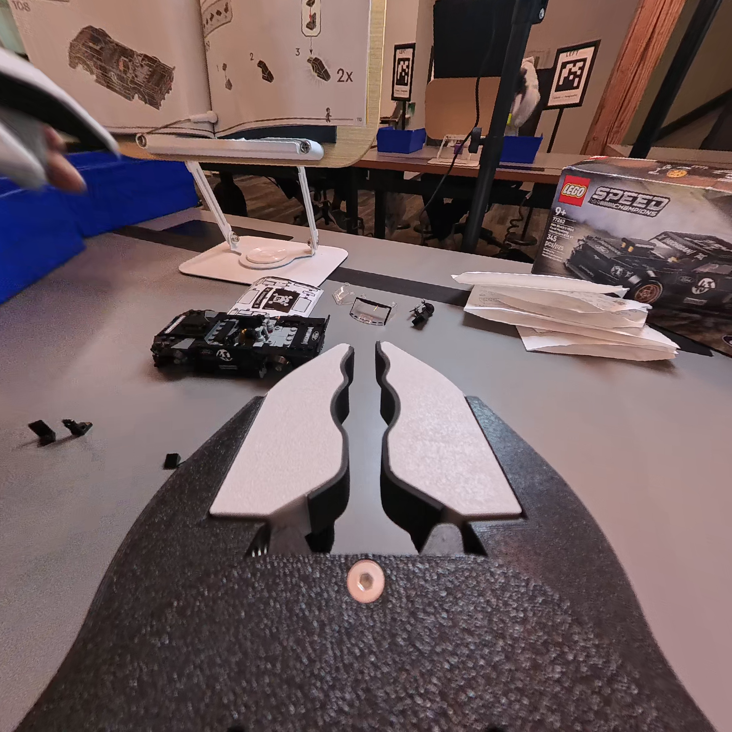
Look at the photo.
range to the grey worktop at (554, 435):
241 mm
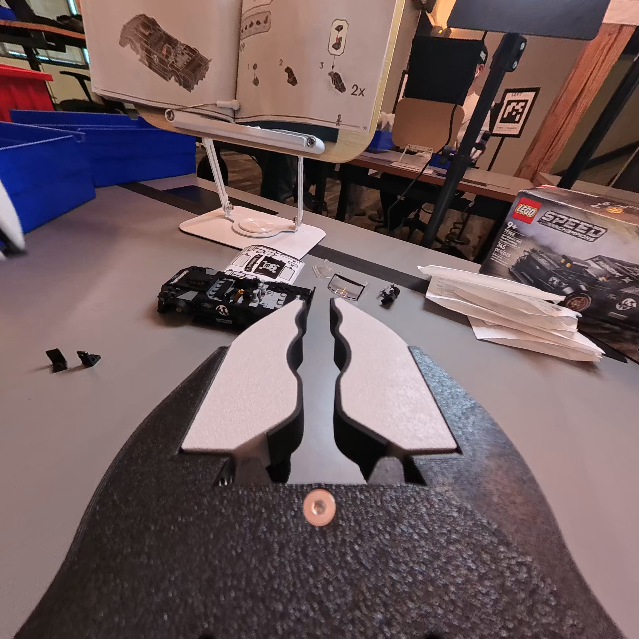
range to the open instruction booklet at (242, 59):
320 mm
